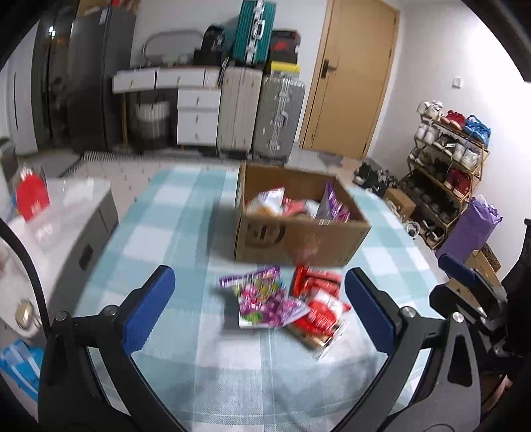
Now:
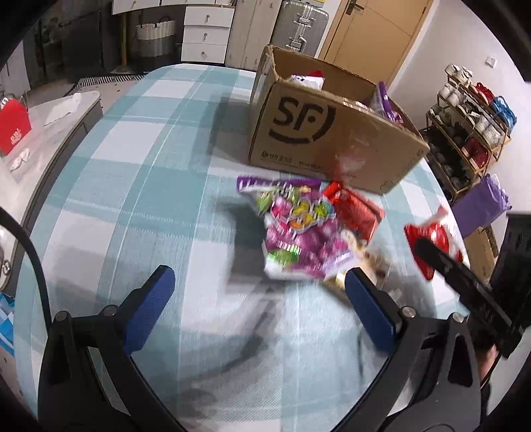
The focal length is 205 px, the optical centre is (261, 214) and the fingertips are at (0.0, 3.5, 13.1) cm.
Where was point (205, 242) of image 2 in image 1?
[208, 314]
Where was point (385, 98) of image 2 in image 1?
[331, 196]
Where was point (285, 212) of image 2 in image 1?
[253, 292]
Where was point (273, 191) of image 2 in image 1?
[244, 282]
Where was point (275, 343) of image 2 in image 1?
[255, 370]
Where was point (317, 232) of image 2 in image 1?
[273, 299]
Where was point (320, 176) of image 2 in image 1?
[287, 263]
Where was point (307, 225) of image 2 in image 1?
[266, 297]
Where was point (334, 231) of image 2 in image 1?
[282, 296]
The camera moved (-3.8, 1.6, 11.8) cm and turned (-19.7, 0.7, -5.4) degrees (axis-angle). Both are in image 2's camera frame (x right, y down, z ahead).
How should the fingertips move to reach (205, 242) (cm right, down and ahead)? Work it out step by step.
Match in image 1: (208, 314)
Lens distortion: too large to triangulate
Depth by eye ≈ 18.3 cm
Right of the camera = (x - centre x) × depth / focal length = (205 - 261) × 18.3 / 205 = -5.0 cm
Down from the camera = (y - centre y) × depth / focal length = (242 - 214) × 18.3 / 205 = 2.5 cm
Offset = (right, down, depth) - fingertips = (-5.0, 2.5, 18.3) - (0.0, 3.5, 13.1) = (-5.0, -1.0, 5.2) cm
If I closed now, would that point be between the fingertips? no
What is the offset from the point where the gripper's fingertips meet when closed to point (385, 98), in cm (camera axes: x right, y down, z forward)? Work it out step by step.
Match in image 1: (331, 196)
Lens distortion: too large to triangulate
Depth by eye ≈ 19.9 cm
Right of the camera ≈ 16.2 cm
Down from the camera ≈ -15.1 cm
Offset = (right, down, depth) - fingertips = (16.2, -15.1, 19.9) - (0.0, 3.5, 13.1) = (16.2, -18.6, 6.8) cm
If I closed now, would that point be between the fingertips? no
